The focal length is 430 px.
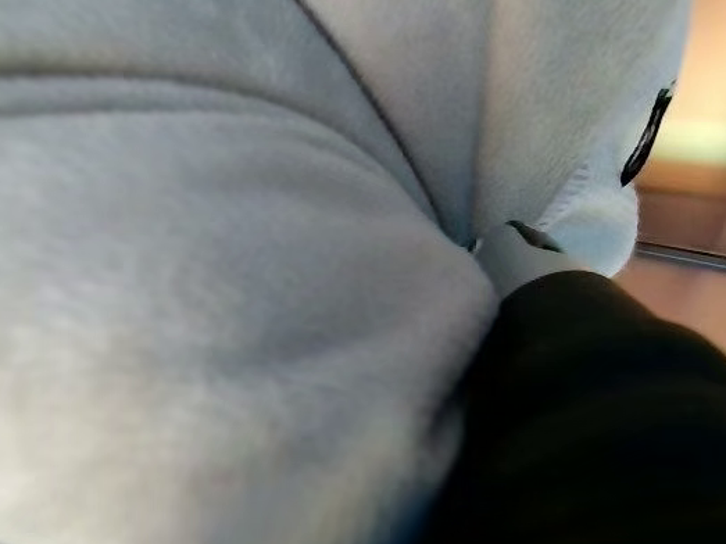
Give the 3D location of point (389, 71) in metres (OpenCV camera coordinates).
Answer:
(0.005, -0.038, 0.083)

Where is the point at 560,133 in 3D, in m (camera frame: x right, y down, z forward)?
(0.042, -0.029, 0.090)

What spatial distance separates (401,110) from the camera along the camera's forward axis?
0.279 feet

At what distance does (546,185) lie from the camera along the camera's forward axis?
0.094 metres

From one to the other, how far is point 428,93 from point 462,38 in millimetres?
11

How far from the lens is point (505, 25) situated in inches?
3.23

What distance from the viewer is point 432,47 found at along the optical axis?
0.271ft

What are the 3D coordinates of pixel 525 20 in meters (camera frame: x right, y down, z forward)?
(0.031, -0.048, 0.082)

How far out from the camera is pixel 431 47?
0.271 feet

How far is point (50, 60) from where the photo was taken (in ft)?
0.185

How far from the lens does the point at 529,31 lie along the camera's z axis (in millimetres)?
82

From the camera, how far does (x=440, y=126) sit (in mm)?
88

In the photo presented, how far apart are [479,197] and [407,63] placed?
0.031m

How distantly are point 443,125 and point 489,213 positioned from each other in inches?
0.85

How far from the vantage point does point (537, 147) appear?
9.1 centimetres
